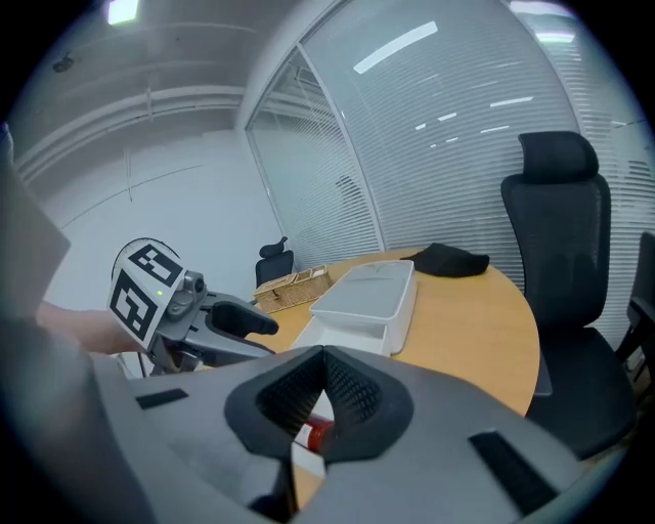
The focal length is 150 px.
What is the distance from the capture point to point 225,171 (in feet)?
4.307

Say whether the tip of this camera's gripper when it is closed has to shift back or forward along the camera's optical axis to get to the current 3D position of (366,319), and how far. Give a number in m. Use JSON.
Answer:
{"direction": "forward", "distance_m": 0.149}

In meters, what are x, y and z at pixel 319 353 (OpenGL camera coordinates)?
(-0.005, -0.059, -0.096)

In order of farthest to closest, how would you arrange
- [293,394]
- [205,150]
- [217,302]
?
[205,150] → [217,302] → [293,394]

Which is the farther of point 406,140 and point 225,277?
point 225,277

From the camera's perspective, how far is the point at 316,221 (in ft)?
3.842

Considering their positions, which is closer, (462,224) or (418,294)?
(418,294)

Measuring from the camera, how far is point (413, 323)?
29.8cm

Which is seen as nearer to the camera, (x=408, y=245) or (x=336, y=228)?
(x=408, y=245)

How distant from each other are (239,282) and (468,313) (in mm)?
1671

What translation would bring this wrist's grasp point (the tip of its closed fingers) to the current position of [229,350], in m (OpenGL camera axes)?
(-0.087, -0.028, -0.018)

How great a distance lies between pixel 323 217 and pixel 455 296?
0.960m

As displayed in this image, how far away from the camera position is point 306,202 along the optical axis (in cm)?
116.4

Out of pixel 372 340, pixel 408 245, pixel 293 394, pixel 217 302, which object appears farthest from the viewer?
pixel 408 245

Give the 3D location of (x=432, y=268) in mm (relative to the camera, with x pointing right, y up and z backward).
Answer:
(344, -7, -453)

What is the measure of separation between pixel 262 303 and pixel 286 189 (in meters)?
1.102

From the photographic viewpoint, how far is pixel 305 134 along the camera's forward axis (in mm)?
883

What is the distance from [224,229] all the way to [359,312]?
5.192 ft

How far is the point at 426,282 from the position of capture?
16.48 inches

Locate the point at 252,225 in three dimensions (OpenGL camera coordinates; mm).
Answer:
(-779, 423, -1488)

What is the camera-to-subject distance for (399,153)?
59.3 cm

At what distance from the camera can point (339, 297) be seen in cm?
35.6

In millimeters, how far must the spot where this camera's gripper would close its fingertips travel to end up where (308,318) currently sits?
375

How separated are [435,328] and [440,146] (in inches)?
27.60

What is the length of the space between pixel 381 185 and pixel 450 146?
0.375 meters

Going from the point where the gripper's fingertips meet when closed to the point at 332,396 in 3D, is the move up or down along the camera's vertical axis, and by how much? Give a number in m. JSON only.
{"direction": "down", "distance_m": 0.033}

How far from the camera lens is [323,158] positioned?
882 mm
